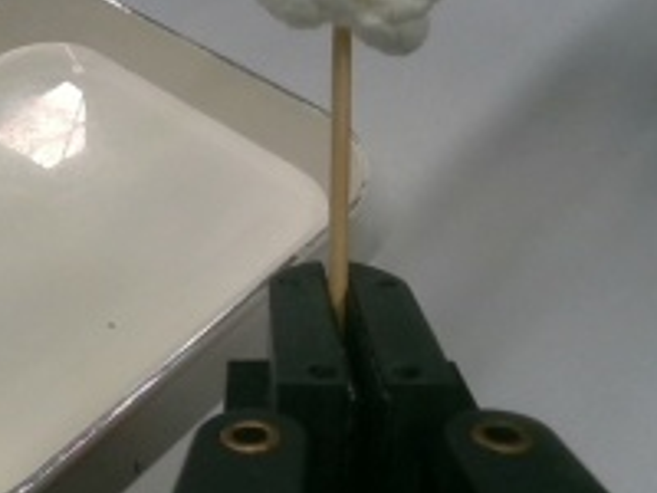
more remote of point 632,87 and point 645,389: point 632,87
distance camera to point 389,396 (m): 0.075
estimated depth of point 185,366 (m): 0.145
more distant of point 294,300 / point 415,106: point 415,106
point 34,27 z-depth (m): 0.238
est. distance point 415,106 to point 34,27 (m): 0.131
